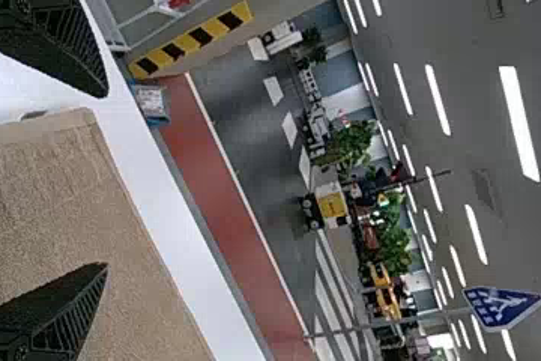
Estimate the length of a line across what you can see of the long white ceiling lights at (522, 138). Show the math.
Actual size ≈ 121.3 cm
Edges: (506, 66), (532, 179)
Size in pixels = √((532 - 506)² + (179 - 66)²) = 116 px
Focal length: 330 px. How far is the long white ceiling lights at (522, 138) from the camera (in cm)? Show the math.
Distance from the camera = focal length · actual size / size in pixels = 330 · 121.3 / 116 = 345.1 cm
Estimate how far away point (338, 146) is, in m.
8.824
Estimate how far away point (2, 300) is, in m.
0.203
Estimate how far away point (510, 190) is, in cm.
407.0
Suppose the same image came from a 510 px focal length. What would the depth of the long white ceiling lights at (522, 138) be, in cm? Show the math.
Distance from the camera = focal length · actual size / size in pixels = 510 · 121.3 / 116 = 533.3 cm
